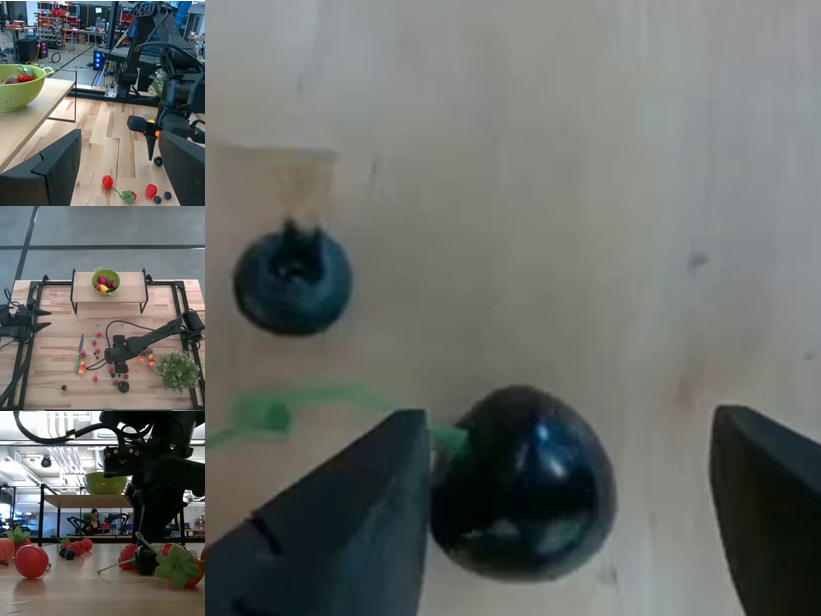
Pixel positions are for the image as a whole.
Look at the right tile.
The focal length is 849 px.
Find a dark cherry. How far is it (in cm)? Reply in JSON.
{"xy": [519, 479], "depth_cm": 10.9}
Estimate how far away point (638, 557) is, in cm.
12.9
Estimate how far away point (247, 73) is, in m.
0.12
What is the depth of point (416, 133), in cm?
12.0
